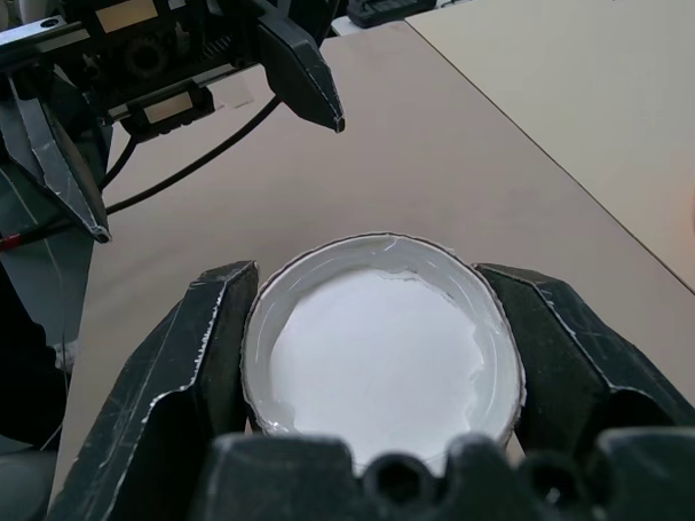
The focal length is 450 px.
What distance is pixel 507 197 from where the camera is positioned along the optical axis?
14.10 inches

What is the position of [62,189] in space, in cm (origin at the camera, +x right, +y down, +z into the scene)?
(-7.4, -1.8, 11.4)

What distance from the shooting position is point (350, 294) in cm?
9.3

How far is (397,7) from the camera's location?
1.020m

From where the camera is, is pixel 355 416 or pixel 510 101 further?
pixel 510 101

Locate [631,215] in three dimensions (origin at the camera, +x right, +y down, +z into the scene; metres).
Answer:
(0.203, -0.032, 0.326)

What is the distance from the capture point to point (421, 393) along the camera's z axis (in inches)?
3.10

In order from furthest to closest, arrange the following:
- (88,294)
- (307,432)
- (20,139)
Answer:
(88,294), (20,139), (307,432)

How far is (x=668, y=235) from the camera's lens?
0.309m

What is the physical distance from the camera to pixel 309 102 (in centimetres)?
15.3

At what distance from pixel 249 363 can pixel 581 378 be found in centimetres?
5.3

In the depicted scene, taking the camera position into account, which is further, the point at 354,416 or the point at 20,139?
the point at 20,139

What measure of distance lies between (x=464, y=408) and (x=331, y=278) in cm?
3.7

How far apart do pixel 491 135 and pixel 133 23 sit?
0.340m

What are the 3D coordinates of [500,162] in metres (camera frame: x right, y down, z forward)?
(0.132, -0.085, 0.390)

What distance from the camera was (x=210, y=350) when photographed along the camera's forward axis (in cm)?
6.6

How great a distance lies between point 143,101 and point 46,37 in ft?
0.121

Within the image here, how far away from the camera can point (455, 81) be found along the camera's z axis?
0.494 meters

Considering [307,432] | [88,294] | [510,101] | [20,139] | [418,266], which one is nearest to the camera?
[307,432]

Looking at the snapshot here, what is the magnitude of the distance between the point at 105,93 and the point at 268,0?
7.0 cm

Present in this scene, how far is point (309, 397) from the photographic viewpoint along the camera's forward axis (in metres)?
0.079

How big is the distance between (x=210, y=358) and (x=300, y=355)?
0.072 ft
